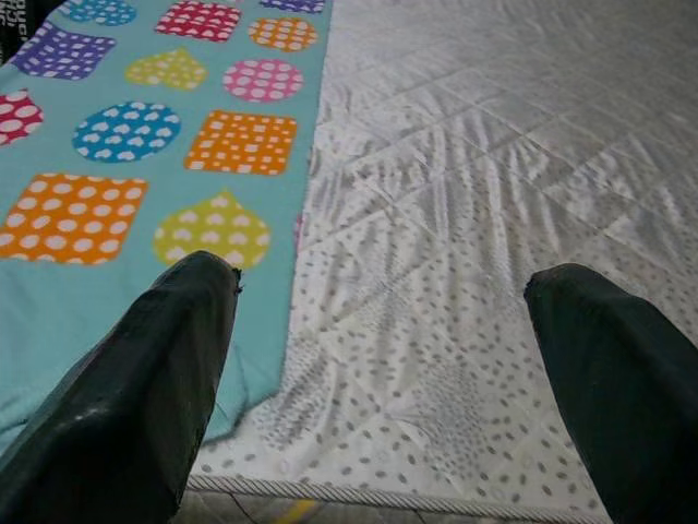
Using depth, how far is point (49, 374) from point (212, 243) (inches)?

Straight line: 7.5 inches.

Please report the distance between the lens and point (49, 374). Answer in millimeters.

Point (49, 374) sits about 382 millimeters away.

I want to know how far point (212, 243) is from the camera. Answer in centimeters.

Depth: 49.3 centimeters.

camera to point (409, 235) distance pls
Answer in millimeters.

Approximately 536 millimeters.

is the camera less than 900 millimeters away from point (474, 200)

yes

